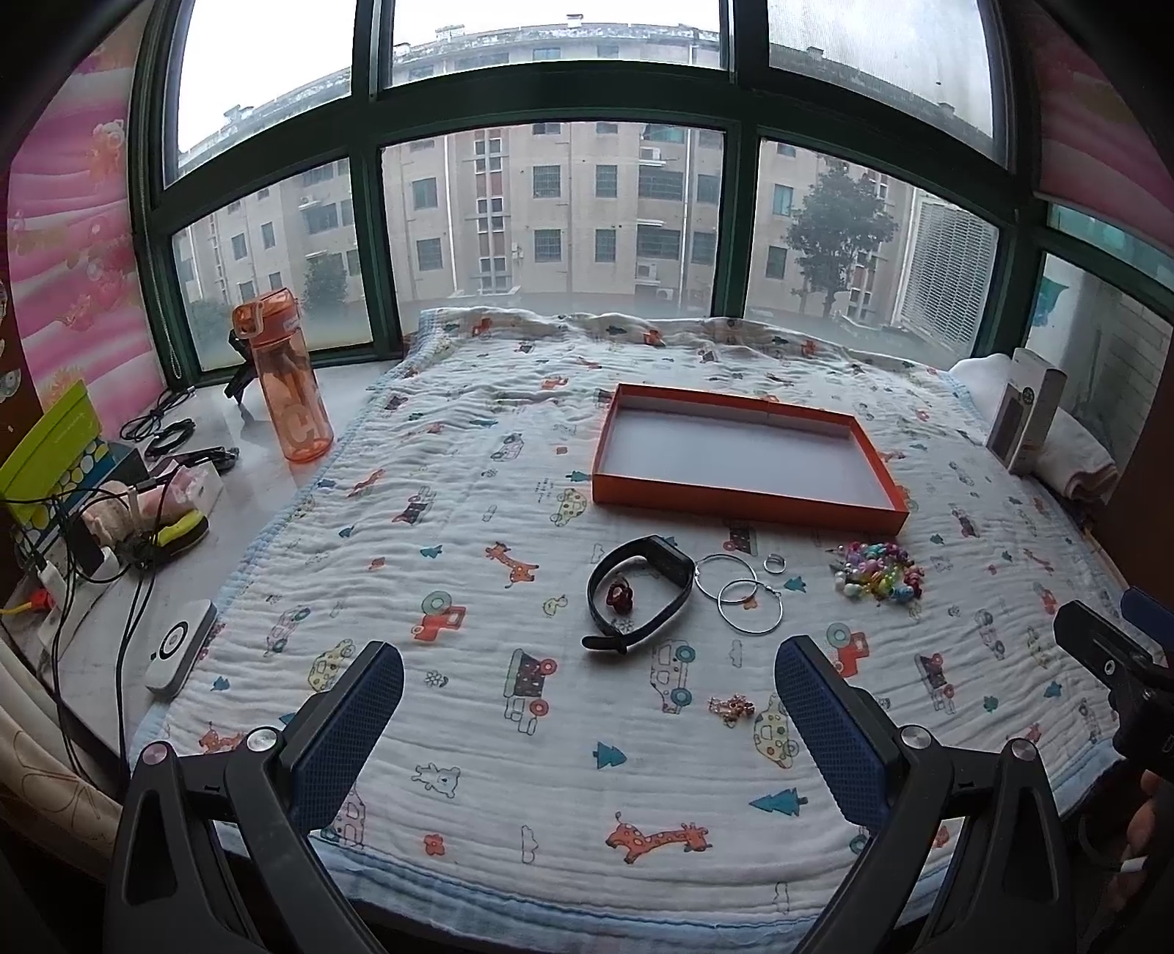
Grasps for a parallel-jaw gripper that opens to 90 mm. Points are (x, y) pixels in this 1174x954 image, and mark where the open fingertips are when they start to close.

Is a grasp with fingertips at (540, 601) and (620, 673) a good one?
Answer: No

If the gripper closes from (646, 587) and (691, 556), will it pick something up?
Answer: Yes

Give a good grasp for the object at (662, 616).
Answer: [[583, 567], [673, 635]]

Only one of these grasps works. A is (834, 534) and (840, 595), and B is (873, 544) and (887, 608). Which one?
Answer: B

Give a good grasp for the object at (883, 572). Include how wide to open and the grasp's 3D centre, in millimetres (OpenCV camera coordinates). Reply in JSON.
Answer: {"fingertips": [[871, 543], [889, 610]], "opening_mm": 77, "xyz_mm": [247, 54, 322]}

